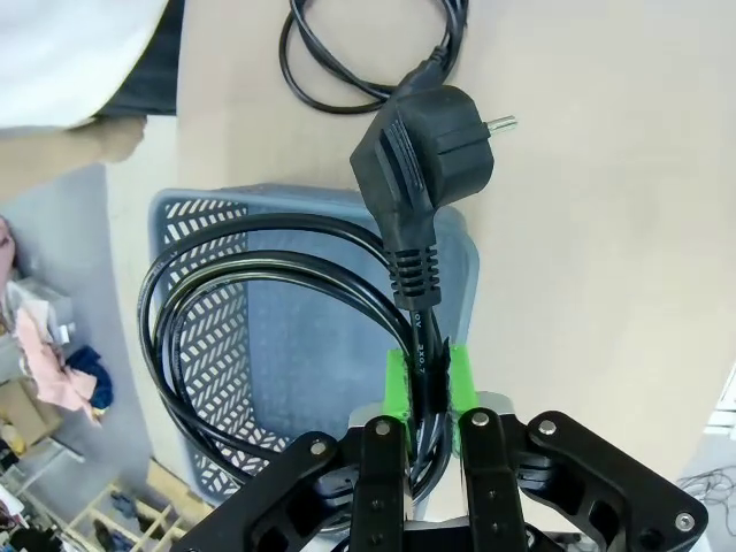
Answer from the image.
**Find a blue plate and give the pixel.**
can't see any blue plate

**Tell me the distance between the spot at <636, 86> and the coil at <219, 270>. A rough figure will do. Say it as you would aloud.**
thirty-three centimetres

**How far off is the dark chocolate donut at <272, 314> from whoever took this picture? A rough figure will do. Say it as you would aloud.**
no dark chocolate donut in view

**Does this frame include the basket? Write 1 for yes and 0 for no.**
1

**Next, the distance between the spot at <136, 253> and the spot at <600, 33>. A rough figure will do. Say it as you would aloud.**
one hundred eighty-six centimetres

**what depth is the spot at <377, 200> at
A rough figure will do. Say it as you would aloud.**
twelve centimetres

